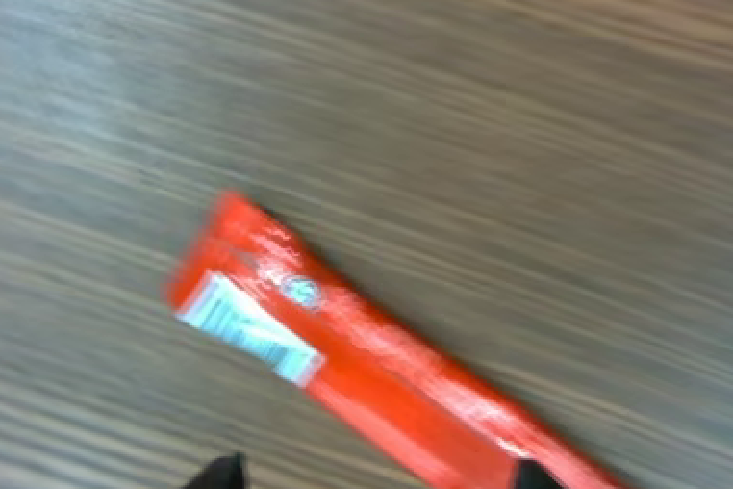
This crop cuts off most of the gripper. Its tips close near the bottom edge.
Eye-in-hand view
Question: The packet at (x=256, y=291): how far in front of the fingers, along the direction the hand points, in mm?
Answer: 70 millimeters.

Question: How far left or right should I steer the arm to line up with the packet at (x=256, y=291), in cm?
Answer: Left 3.1 centimeters.

